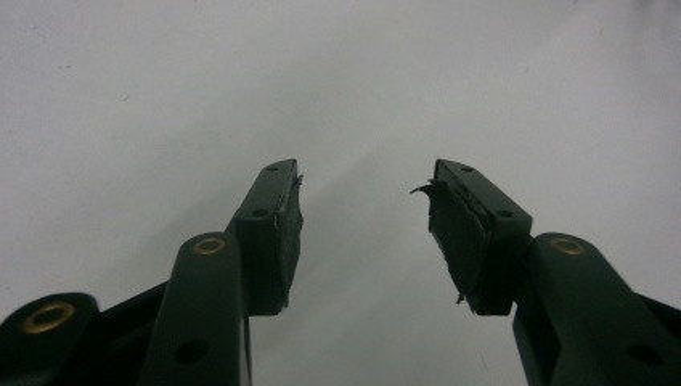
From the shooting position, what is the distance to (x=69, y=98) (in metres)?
0.16

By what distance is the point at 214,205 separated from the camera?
0.16 m

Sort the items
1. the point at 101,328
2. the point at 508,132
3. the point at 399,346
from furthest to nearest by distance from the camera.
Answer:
the point at 508,132 → the point at 399,346 → the point at 101,328

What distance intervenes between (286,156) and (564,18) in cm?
17.1

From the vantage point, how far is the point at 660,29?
0.19 meters

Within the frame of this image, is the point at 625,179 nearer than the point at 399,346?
No

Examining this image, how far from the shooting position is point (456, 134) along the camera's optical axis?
0.17 m

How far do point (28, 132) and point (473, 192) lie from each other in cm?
18.9

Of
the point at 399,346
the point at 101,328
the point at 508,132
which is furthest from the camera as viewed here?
the point at 508,132

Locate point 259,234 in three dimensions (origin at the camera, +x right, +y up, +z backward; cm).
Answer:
(-1.8, -0.9, -7.8)

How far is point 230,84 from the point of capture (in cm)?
16.8

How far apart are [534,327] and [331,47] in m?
0.15

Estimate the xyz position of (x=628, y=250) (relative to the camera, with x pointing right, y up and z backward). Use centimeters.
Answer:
(14.0, -2.8, -16.8)

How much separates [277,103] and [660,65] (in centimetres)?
20.9

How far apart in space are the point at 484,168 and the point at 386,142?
5.0cm

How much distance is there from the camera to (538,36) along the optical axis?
187 millimetres

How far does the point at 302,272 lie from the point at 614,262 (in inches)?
5.85

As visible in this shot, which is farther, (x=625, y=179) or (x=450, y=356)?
(x=625, y=179)

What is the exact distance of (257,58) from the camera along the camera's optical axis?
0.17 m

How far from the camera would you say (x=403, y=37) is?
18.0 centimetres

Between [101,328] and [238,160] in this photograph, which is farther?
[238,160]

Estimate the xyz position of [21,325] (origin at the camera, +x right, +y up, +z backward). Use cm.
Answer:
(-5.2, -2.2, -5.6)

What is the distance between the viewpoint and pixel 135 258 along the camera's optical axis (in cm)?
14.9
